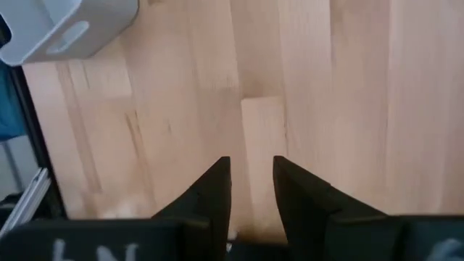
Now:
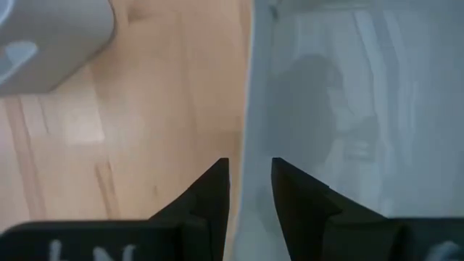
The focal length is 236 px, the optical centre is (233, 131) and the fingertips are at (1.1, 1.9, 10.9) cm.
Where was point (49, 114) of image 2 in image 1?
[90, 76]
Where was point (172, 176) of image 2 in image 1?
[182, 120]
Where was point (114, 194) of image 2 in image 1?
[140, 134]
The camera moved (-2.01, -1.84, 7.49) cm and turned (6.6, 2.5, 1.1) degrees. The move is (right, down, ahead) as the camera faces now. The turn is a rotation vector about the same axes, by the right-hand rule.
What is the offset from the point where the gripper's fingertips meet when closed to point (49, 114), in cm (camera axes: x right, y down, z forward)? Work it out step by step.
Same point in image 1: (90, 76)
Lens distortion: small
With the camera's turn undone = (90, 76) rotated by (-6.6, -2.5, -1.1) degrees = (78, 106)
Parallax in x = 78 - 49 = 29 px
Pixels from centre = 78 - 233 = -155 px
Depth = (focal length * move right - pixels from centre * move ahead) / parallax = (236 * (-2.01) - (-155) * 7.49) / 29 = (-474.36 - (-1160.95)) / 29 = 686.59 / 29 = 23.7 cm
Right of the camera: about -18.7 cm
Down from the camera: about -1.8 cm
From the fingertips = (right, down, depth) - fingertips = (-18.7, -1.8, 23.7) - (1.1, 1.9, 10.9) = (-19.8, -3.7, 12.8) cm
Would the fingertips close on that exact spot? no
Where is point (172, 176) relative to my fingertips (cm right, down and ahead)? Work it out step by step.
Same point in image 1: (182, 120)
Lens distortion: small
With the camera's turn undone = (182, 120) rotated by (-6.6, -2.5, -1.1) degrees = (171, 148)
Parallax in y = 148 - 176 = -28 px
Pixels from centre = 148 - 131 = 17 px
Depth = (focal length * move down - pixels from centre * move ahead) / parallax = (236 * (-1.84) - 17 * 7.49) / (-28) = (-434.24 - 127.33) / (-28) = -561.57 / (-28) = 20.1 cm
Right of the camera = (x - centre x) * depth / focal length = (172 - 233) * 20.1 / 236 = -5.2 cm
Down from the camera = (y - centre y) * depth / focal length = (176 - 131) * 20.1 / 236 = 3.8 cm
From the fingertips = (right, down, depth) - fingertips = (-5.2, 3.8, 20.1) - (1.1, 1.9, 10.9) = (-6.3, 1.9, 9.2) cm
Would the fingertips close on that exact spot? no
